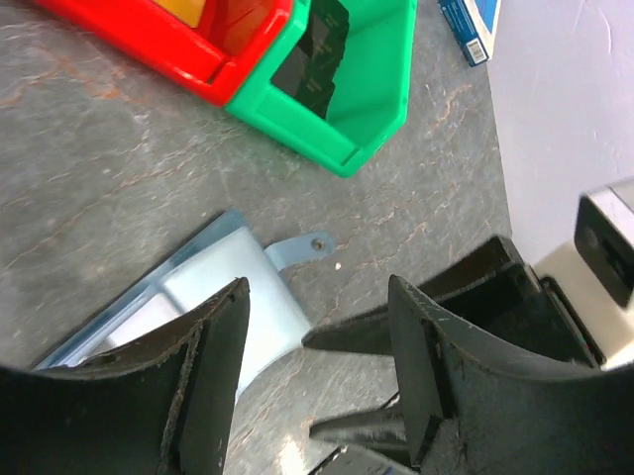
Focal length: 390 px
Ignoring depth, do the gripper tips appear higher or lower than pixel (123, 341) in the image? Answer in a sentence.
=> In the image, the gripper tips appear higher than pixel (123, 341).
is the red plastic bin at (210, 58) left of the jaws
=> yep
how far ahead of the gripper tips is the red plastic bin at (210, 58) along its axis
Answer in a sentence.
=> The forward distance from the fingertips along the gripper's pointing direction to the red plastic bin at (210, 58) is 0.136 metres.
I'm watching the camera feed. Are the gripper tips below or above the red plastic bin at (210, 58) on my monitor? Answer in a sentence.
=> The gripper tips appear below the red plastic bin at (210, 58) in the photo.
